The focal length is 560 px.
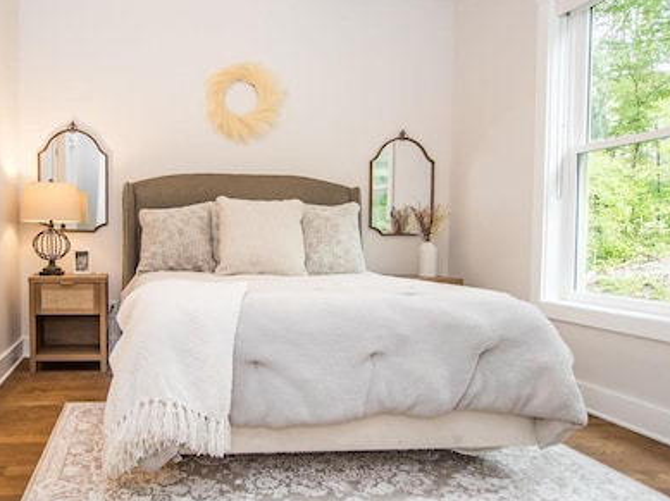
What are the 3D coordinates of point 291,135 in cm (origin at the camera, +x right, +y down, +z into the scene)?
(-33, -87, 411)

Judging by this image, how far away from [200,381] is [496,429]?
1098 millimetres

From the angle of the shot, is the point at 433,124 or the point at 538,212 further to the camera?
the point at 433,124

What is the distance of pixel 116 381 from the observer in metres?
1.85

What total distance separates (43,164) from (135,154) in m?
0.62

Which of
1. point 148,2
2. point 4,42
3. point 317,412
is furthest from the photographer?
point 148,2

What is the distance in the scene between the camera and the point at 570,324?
321cm

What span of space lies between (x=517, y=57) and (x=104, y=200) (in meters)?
2.91

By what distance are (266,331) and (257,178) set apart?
2180mm

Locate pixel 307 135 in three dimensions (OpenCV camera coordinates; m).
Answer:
(-0.22, -0.87, 4.15)

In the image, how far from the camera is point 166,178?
380 cm

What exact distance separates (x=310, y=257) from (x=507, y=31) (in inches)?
76.2

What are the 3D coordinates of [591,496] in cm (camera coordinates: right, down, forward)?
(85, 82, 212)

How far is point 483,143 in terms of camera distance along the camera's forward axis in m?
3.97

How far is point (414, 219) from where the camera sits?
4356 mm

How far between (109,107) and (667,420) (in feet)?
11.9

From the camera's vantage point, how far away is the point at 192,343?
187 centimetres

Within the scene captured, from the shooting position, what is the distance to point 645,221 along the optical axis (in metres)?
2.92

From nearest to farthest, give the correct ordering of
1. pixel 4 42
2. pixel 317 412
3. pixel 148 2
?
pixel 317 412 < pixel 4 42 < pixel 148 2

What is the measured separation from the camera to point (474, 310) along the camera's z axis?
213 centimetres

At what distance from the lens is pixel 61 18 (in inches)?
143

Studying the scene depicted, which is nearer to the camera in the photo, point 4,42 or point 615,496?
point 615,496
